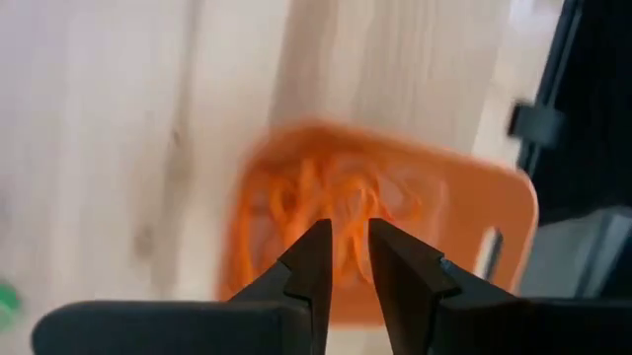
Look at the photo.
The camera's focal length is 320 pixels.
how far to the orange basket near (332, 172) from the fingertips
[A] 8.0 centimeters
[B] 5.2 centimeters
A
